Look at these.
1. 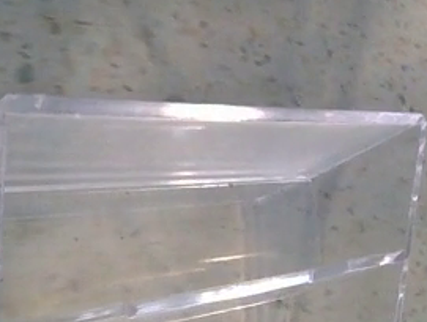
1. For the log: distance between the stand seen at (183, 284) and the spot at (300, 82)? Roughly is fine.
79 mm
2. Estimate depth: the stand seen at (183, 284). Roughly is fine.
179 mm
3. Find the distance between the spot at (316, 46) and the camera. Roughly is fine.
214 mm
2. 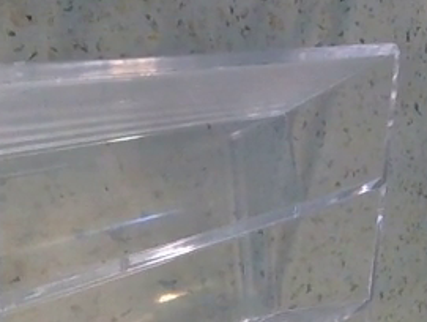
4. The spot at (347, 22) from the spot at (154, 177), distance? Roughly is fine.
107 mm
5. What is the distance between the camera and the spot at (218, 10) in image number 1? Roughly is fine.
187 mm
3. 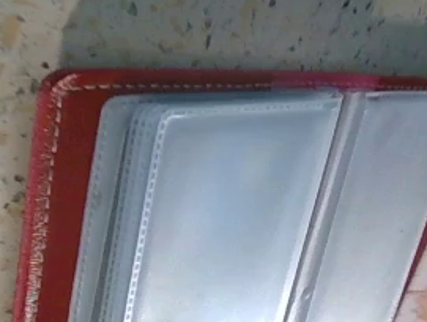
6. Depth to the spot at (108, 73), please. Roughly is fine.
116 mm
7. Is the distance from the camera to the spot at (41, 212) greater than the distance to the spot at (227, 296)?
nope
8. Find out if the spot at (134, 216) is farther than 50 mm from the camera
yep
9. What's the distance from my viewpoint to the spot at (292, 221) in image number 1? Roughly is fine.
195 mm
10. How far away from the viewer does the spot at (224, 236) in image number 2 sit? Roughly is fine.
197 mm
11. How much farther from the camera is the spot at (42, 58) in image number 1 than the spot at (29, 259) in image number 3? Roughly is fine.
33 mm
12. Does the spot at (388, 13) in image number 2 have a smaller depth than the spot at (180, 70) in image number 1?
nope
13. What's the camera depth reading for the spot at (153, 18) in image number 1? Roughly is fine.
173 mm
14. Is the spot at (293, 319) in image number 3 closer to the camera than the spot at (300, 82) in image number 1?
yep
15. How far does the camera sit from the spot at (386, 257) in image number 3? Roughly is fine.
206 mm
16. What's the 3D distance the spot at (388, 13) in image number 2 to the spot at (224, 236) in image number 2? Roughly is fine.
124 mm
